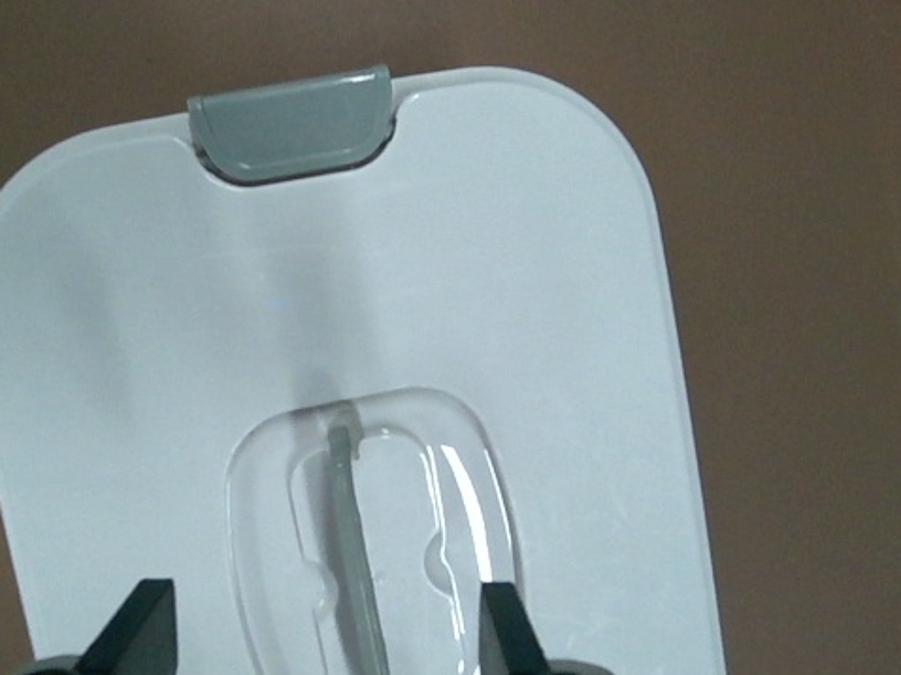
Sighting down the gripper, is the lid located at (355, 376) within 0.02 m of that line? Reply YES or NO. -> NO.
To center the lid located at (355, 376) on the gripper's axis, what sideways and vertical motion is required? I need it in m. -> 0.005 m to the right and 0.050 m up.
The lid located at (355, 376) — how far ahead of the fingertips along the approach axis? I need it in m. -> 0.081 m.
